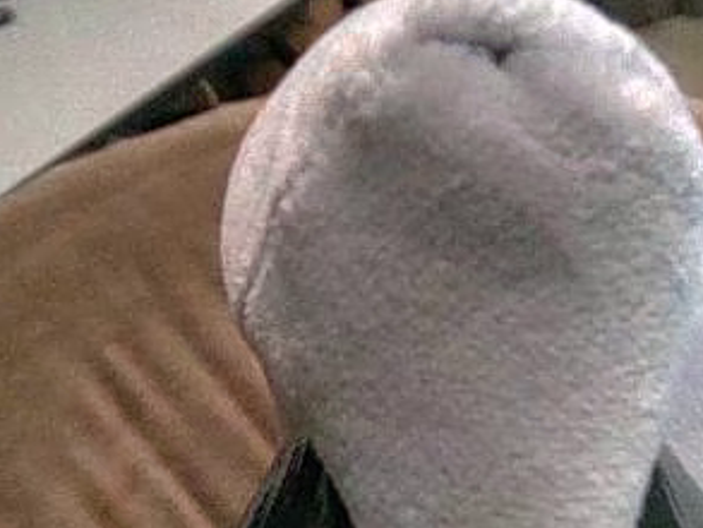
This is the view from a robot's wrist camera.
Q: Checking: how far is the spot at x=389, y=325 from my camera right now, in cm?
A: 6.2cm
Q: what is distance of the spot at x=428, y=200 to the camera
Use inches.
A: 2.4in
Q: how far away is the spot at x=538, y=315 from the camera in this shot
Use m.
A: 0.060m
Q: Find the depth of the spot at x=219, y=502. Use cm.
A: 60.6cm
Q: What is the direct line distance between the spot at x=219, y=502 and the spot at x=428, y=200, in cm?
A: 57.2cm
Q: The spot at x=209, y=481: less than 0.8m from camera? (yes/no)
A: Yes
